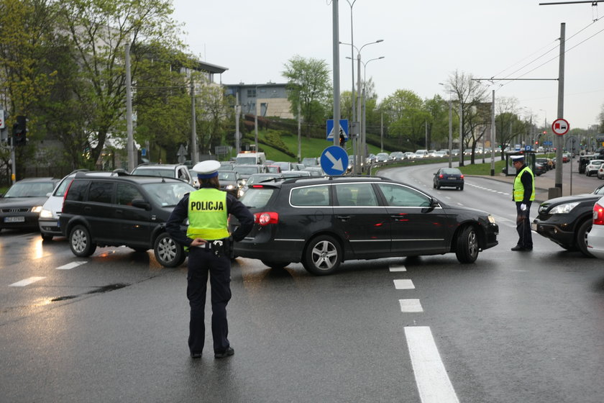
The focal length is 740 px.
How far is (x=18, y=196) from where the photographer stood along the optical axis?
2200 cm

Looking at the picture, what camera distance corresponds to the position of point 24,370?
20.2ft

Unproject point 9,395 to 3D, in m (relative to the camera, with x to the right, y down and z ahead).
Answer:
(-2.16, 1.43, 5.46)

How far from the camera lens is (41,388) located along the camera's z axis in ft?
18.4

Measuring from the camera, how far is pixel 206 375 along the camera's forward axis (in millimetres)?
5887

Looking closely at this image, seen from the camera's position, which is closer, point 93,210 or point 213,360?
point 213,360

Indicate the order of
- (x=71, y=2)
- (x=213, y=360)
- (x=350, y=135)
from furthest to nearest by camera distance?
(x=71, y=2), (x=350, y=135), (x=213, y=360)

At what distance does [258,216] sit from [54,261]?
5298mm

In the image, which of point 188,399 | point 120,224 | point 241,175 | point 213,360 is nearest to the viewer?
point 188,399

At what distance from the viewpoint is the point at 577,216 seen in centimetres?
1316

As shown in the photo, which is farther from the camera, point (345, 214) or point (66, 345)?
point (345, 214)

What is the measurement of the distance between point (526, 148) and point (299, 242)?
58933 mm

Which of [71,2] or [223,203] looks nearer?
[223,203]

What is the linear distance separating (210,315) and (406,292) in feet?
9.00

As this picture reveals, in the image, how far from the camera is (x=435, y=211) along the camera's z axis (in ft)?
39.7

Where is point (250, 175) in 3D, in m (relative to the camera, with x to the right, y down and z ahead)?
(-2.42, -1.20, 34.78)

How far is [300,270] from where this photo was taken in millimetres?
12023

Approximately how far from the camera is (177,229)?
6594 millimetres

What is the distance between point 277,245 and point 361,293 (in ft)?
5.76

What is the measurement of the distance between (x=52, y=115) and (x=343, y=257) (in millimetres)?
36654

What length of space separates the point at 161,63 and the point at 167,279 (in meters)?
36.9

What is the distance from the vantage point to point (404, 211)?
1185cm

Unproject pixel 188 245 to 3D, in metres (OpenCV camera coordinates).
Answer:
(-1.00, 0.38, 6.49)
